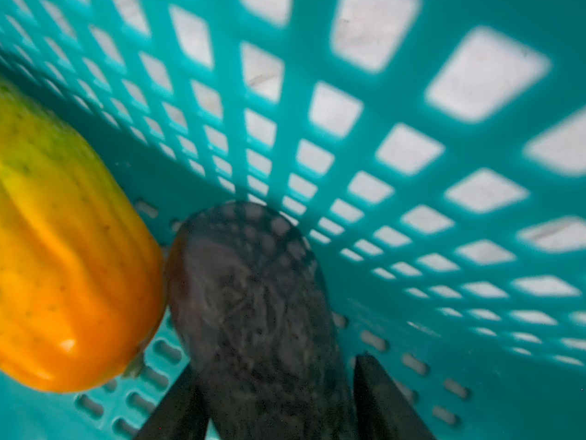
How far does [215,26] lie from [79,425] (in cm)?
12.9

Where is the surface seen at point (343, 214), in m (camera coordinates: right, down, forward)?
(0.011, -0.001, 0.069)

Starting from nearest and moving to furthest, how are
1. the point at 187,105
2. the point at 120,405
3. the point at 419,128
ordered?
the point at 419,128
the point at 187,105
the point at 120,405

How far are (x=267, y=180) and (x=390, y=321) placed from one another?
0.225ft

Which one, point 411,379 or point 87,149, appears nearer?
point 87,149

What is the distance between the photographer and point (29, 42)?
7.0 cm

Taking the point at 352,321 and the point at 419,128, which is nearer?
the point at 419,128

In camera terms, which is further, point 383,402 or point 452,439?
point 452,439

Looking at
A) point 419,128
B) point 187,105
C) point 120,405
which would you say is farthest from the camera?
point 120,405

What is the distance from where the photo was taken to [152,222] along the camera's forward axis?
11.1cm

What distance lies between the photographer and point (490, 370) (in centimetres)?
11.1

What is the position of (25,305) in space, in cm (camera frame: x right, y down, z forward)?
(-5.5, 1.6, 6.2)

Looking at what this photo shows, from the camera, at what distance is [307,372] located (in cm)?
7.3

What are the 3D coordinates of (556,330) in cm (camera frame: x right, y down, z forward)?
(5.5, 2.1, 6.9)

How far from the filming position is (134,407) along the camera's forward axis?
0.108m

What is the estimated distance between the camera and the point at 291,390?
0.234 feet

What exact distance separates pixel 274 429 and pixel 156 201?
7.8 centimetres

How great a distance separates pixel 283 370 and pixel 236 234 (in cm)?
3.1

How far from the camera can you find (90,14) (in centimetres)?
4.7

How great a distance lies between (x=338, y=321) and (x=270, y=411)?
46 mm

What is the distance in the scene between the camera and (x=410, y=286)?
0.093 metres

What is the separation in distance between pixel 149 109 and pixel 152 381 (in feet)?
0.283

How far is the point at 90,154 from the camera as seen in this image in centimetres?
8.3
